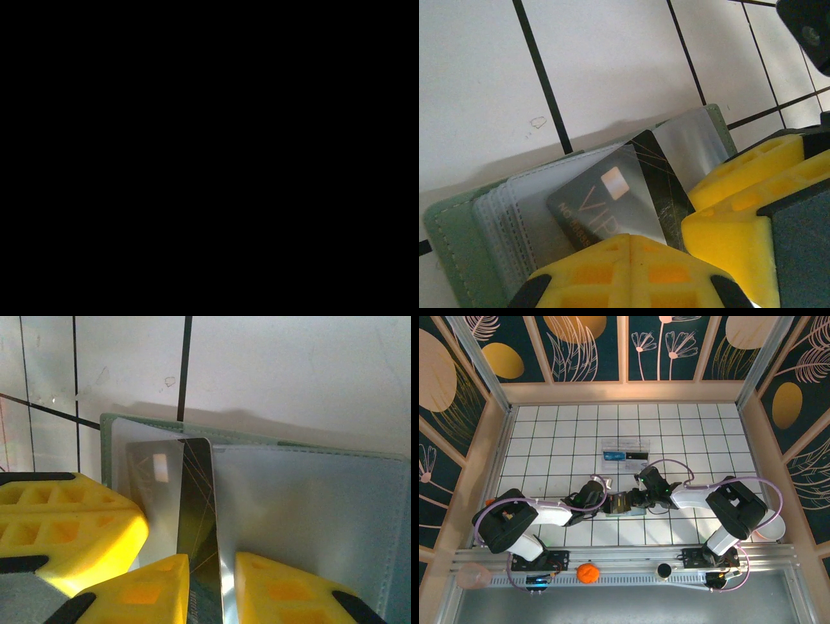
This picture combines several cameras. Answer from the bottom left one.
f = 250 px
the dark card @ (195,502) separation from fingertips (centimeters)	2.4
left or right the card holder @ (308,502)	right
